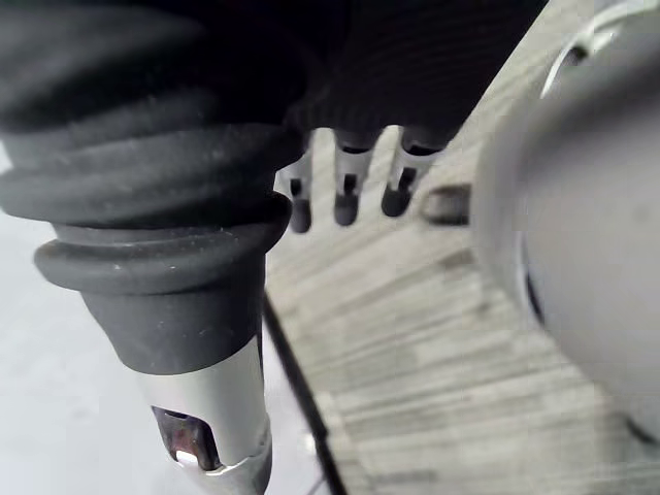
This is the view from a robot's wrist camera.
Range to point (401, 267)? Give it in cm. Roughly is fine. It's about 63 centimetres away.
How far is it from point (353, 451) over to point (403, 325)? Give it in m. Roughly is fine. Best guess: 0.35 metres.
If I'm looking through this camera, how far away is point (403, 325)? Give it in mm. It's roughly 643 millimetres from the lens.
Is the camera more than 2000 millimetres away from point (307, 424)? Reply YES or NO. NO
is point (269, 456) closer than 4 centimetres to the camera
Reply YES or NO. NO
